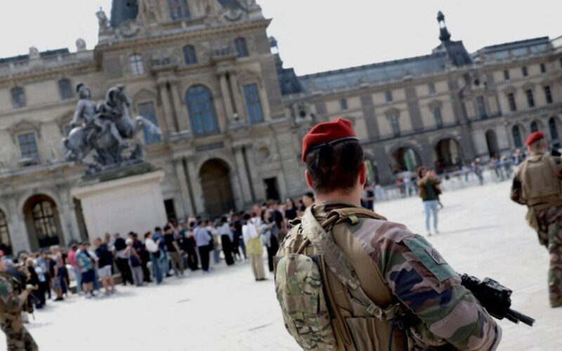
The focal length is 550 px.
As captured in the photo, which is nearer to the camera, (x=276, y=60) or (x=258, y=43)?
(x=258, y=43)

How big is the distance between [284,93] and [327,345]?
62.6m

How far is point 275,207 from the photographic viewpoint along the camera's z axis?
1766 cm

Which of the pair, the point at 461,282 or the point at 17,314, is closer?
the point at 461,282

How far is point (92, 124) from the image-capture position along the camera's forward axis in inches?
728

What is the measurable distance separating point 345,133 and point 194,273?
1579cm

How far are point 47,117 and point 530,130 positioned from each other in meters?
57.8

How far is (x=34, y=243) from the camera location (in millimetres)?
43969

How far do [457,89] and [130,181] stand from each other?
5713 centimetres

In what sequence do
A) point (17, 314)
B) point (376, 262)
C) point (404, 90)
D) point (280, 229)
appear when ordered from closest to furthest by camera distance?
point (376, 262), point (17, 314), point (280, 229), point (404, 90)

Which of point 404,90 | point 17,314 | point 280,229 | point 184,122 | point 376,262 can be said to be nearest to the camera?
point 376,262

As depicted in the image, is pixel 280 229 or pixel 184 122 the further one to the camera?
pixel 184 122

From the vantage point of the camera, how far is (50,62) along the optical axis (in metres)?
43.4

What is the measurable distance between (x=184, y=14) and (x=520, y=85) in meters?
47.7

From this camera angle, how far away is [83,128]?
18.5 metres

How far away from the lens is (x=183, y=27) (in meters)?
41.7

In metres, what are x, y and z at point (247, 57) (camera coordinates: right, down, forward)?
(-2.57, -9.13, 42.62)

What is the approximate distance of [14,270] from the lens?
10508 mm

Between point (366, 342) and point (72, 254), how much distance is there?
697 inches

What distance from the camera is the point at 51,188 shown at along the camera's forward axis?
135 feet

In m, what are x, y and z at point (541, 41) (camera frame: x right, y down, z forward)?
(35.66, -18.43, 75.75)

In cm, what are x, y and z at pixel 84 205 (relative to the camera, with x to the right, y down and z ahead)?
(-642, 98, 1806)

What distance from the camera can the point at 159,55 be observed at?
41344 millimetres
